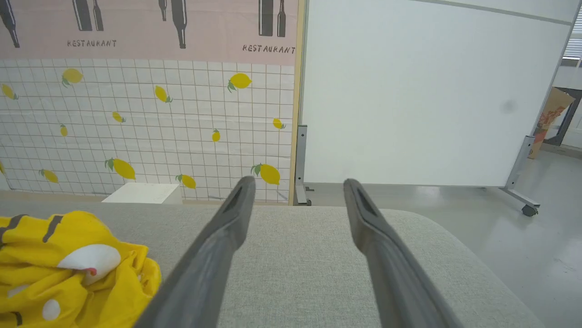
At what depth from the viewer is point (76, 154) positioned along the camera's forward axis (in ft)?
2.77

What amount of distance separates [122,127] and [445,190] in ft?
5.18

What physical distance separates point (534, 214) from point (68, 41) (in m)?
2.04

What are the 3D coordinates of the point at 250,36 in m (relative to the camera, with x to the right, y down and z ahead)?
(-0.130, -0.406, 0.709)

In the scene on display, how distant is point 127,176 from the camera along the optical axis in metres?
0.89

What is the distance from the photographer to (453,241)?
388mm

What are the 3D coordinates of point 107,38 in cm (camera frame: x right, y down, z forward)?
(-59.4, -40.4, 69.5)

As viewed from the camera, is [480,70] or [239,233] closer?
[239,233]

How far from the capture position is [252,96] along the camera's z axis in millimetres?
781

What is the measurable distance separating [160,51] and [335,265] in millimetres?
815

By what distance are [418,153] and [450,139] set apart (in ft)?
0.53

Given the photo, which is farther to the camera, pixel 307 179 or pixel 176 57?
pixel 307 179

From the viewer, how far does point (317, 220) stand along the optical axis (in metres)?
0.39

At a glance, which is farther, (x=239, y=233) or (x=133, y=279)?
(x=133, y=279)

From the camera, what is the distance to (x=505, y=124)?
3.362ft

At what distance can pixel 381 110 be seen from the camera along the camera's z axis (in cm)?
98.7

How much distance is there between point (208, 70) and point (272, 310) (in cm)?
73.9

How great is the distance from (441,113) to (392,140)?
0.24 meters

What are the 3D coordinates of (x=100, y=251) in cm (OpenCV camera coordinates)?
(-18.0, 8.3, 20.5)

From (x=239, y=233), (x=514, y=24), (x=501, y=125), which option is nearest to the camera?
(x=239, y=233)

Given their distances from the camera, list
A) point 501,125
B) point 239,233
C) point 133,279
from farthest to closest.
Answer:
point 501,125 > point 133,279 > point 239,233

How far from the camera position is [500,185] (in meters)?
1.16

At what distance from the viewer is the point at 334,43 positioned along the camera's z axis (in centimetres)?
88.0
